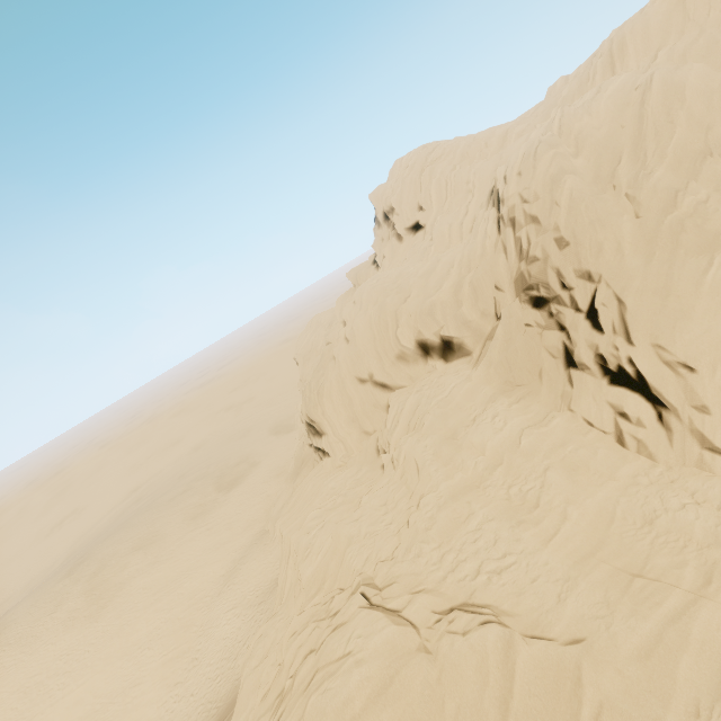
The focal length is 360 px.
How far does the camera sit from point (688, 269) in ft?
45.3

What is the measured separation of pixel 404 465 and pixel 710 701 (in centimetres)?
1161

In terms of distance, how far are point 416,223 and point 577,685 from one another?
2870 centimetres

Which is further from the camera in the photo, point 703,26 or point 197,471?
point 197,471

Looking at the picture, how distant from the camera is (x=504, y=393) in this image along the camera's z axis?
1852 cm

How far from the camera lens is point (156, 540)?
43812mm

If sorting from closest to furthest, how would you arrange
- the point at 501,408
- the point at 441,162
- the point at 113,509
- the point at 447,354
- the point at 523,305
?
the point at 501,408 < the point at 523,305 < the point at 447,354 < the point at 441,162 < the point at 113,509

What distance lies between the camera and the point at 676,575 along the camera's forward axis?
9.90 m

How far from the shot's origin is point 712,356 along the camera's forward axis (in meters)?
12.2

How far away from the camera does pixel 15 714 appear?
27.8m

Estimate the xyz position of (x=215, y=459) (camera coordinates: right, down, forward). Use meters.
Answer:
(-27.58, 18.78, 68.69)

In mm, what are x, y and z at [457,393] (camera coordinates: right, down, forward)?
(5229, 1783, 19344)

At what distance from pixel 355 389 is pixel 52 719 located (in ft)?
110

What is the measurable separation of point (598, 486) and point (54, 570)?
277ft

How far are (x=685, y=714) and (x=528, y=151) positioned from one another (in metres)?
20.8

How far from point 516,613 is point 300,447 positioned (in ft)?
106

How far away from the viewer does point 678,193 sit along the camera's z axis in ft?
51.2

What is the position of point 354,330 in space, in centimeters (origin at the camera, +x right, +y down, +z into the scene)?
(-40, -194, 2338)

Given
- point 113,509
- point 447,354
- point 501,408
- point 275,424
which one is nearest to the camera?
point 501,408

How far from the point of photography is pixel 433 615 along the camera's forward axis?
1012cm

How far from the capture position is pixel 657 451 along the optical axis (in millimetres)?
13695

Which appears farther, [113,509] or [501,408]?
[113,509]

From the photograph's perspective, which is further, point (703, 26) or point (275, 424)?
point (275, 424)
